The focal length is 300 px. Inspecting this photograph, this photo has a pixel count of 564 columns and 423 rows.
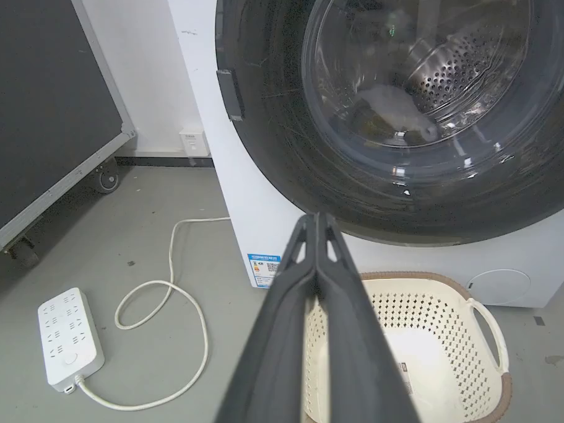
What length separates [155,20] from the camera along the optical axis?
910 mm

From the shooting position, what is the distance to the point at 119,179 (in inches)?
48.63

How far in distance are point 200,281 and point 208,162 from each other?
1.845 feet

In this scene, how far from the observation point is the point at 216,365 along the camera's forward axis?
1.977ft

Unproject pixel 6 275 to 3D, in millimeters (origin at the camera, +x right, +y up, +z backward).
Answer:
(-765, -177, -912)

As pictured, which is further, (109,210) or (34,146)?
(109,210)

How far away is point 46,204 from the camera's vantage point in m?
0.878

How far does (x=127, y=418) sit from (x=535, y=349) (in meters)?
0.755

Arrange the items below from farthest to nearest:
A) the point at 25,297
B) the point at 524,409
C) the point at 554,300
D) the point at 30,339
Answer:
the point at 25,297
the point at 30,339
the point at 554,300
the point at 524,409

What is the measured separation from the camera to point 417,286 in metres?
0.517

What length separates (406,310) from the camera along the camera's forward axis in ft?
1.808

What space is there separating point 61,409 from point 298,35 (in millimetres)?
754

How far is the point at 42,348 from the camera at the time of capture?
0.704 m

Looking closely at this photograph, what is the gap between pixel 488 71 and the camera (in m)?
0.336

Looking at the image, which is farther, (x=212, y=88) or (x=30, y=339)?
(x=30, y=339)

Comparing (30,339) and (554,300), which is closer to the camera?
(554,300)

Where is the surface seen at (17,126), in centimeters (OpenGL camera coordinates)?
(-64.4, 20.9, -78.9)

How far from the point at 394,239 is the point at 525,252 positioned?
0.778 ft

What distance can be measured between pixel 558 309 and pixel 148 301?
0.907m

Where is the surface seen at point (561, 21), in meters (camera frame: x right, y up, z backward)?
(0.284, 0.194, -0.258)

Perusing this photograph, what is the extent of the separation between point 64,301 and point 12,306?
17.7 cm

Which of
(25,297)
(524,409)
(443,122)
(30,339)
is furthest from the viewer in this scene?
(25,297)

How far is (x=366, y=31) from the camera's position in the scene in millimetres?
347
